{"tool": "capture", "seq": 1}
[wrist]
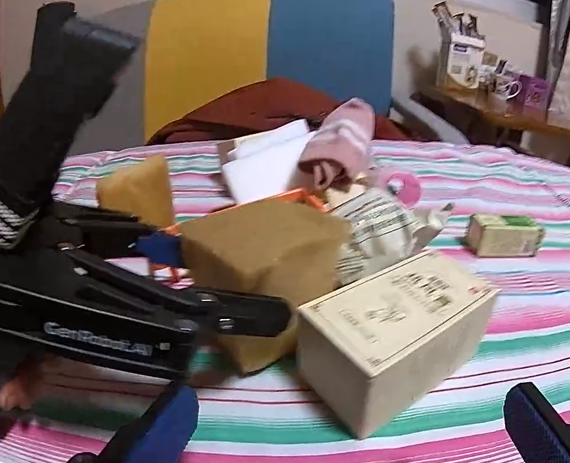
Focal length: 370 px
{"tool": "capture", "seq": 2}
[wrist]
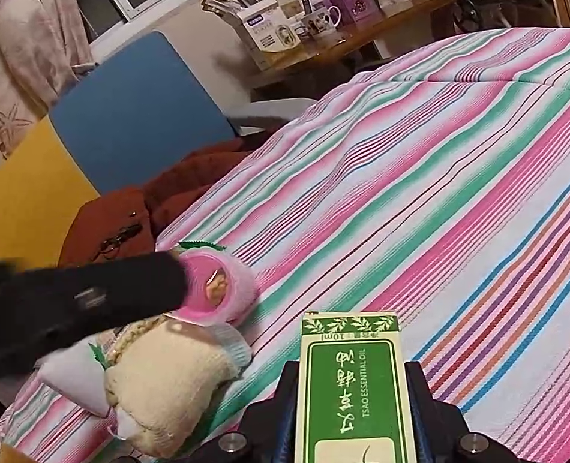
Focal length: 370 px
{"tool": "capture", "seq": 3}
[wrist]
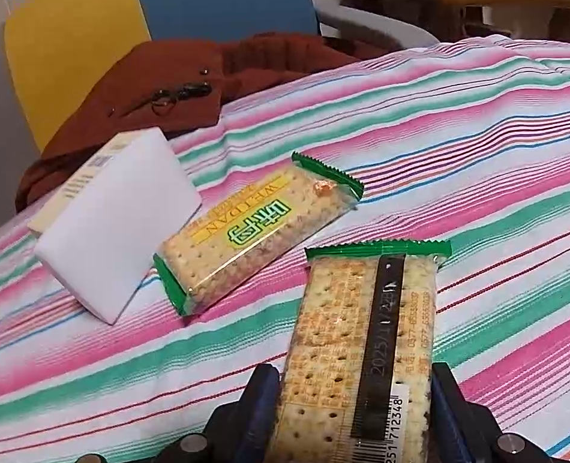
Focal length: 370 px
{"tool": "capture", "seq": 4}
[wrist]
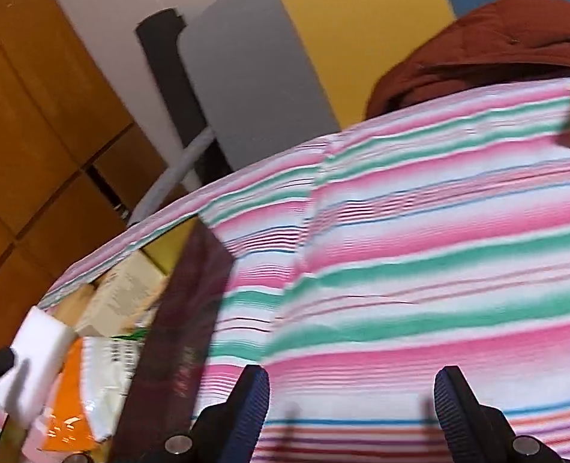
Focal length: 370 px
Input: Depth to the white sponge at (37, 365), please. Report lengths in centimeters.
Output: 22.4 centimetres
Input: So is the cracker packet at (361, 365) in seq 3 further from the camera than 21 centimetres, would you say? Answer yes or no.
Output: no
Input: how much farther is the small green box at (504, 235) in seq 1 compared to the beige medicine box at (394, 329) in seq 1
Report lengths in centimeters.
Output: 13.1 centimetres
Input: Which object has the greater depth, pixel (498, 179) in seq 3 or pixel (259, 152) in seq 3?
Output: pixel (259, 152) in seq 3
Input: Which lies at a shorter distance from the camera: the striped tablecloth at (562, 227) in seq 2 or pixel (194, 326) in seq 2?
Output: the striped tablecloth at (562, 227) in seq 2
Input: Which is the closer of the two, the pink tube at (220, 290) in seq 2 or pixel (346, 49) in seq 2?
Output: the pink tube at (220, 290) in seq 2
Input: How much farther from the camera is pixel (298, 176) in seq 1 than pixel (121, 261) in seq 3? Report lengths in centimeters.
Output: 15.3 centimetres
